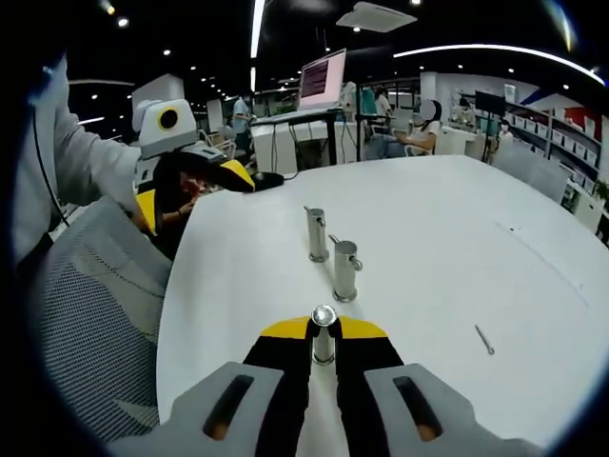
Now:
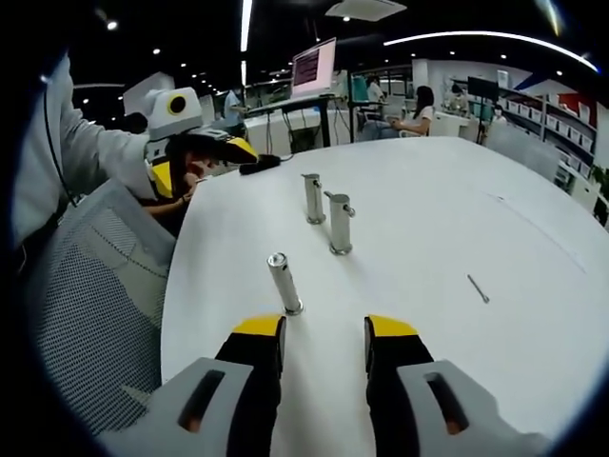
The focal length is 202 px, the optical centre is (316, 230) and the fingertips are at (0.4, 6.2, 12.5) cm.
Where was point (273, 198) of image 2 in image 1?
[274, 224]
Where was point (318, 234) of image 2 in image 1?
[320, 274]
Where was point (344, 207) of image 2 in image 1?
[351, 258]
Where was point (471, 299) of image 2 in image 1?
[475, 348]
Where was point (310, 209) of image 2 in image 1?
[313, 247]
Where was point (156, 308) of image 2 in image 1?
[152, 327]
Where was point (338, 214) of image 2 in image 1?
[343, 265]
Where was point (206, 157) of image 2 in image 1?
[200, 178]
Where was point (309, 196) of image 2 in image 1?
[312, 233]
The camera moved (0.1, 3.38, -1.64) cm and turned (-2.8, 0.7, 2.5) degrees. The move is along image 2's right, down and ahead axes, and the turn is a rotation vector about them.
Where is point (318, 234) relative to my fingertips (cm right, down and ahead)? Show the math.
Match in image 1: (320, 274)
Lens distortion: small
With the camera's turn undone = (320, 274) rotated by (2.8, -0.7, -2.5) degrees = (319, 264)
Shift in y = 264 − 234 = 30 px
Pixels from centre = 264 − 230 = 34 px
Depth = (focal length × move down − pixels from centre × move ahead) / shift = (202 × 3.38 − 34 × (-1.64)) / 30 = (682.76 − (-55.76)) / 30 = 738.52 / 30 = 24.6 cm
Right of the camera = (x − centre x) × depth / focal length = (318 − 316) × 24.6 / 202 = 0.2 cm
Down from the camera = (y − centre y) × depth / focal length = (234 − 230) × 24.6 / 202 = 0.5 cm
From the fingertips = (right, down, depth) − fingertips = (0.2, 0.5, 24.6) − (0.4, 6.2, 12.5) = (-0.2, -5.7, 12.1) cm
Between the fingers? no
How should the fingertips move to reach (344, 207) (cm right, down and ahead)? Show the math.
Match in image 1: (351, 258)
Lens distortion: small
With the camera's turn undone = (351, 258) rotated by (2.8, -0.7, -2.5) degrees = (349, 246)
Shift in y = 246 − 207 = 39 px
Pixels from centre = 246 − 230 = 16 px
Depth = (focal length × move down − pixels from centre × move ahead) / shift = (202 × 3.38 − 16 × (-1.64)) / 39 = (682.76 − (-26.24)) / 39 = 709 / 39 = 18.2 cm
Right of the camera = (x − centre x) × depth / focal length = (344 − 316) × 18.2 / 202 = 2.5 cm
Down from the camera = (y − centre y) × depth / focal length = (207 − 230) × 18.2 / 202 = -2.1 cm
From the fingertips = (right, down, depth) − fingertips = (2.5, -2.1, 18.2) − (0.4, 6.2, 12.5) = (2.1, -8.3, 5.7) cm
Between the fingers? no
